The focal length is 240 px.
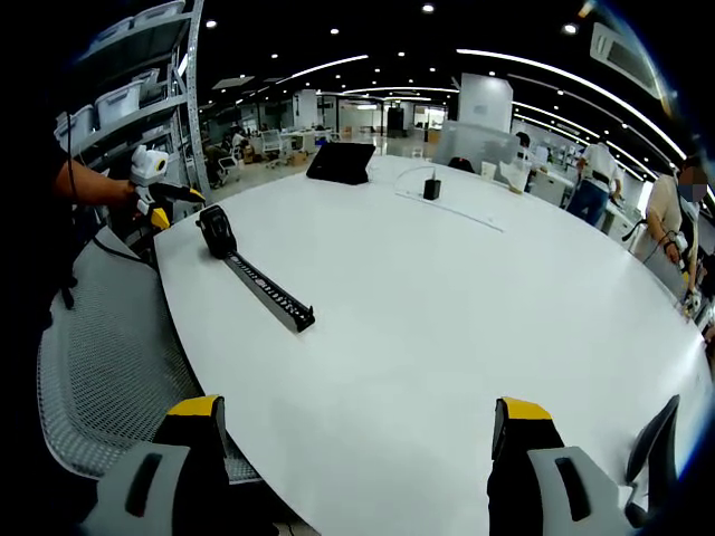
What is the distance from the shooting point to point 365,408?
184mm

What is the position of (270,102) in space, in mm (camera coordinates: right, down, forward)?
(-2152, -4386, 4177)

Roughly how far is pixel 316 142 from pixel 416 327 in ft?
15.772

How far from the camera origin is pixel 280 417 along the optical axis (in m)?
0.173

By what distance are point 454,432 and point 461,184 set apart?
73.9 cm

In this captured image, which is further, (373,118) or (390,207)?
(373,118)

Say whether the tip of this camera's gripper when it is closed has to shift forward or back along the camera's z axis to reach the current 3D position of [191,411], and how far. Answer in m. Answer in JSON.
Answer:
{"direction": "back", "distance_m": 0.051}

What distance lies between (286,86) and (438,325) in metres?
6.422

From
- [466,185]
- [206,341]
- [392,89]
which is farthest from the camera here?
[392,89]

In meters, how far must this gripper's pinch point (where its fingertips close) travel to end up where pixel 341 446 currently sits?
0.077

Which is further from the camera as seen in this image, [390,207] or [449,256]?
[390,207]

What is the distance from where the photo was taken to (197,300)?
0.277m

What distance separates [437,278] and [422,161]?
2.796ft

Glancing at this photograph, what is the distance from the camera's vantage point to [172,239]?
43.1cm

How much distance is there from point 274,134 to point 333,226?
4.533m

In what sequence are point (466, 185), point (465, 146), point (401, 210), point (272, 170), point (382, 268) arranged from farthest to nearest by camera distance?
1. point (272, 170)
2. point (465, 146)
3. point (466, 185)
4. point (401, 210)
5. point (382, 268)

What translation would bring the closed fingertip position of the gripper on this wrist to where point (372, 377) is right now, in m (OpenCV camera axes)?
(0.008, 0.026, 0.081)

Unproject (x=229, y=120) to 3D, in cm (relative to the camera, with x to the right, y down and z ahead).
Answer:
(-292.1, -366.5, 376.2)

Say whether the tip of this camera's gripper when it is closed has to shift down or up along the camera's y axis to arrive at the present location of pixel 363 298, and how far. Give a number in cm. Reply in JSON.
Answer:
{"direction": "up", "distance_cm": 4.3}

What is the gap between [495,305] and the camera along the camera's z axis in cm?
27.5

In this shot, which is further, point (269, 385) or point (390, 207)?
point (390, 207)

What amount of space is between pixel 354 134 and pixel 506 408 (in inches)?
235.52

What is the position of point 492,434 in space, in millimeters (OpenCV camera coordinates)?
(117, 134, 153)

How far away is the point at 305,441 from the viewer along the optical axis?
0.517 ft

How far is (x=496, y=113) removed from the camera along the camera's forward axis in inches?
127.66

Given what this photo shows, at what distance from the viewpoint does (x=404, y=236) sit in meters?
0.401

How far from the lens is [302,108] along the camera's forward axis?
4.492 m
